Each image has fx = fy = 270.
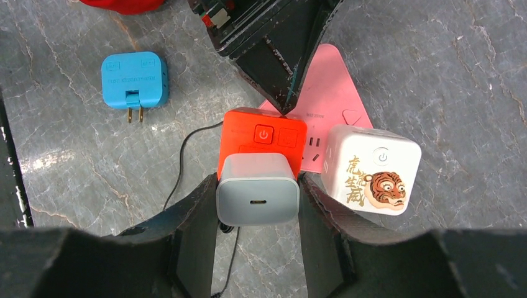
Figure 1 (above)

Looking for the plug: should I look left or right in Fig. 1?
left

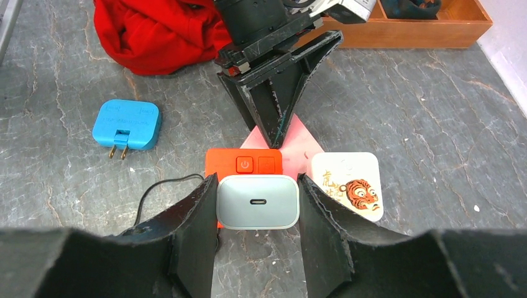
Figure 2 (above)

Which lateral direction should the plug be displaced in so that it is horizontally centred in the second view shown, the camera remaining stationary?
right

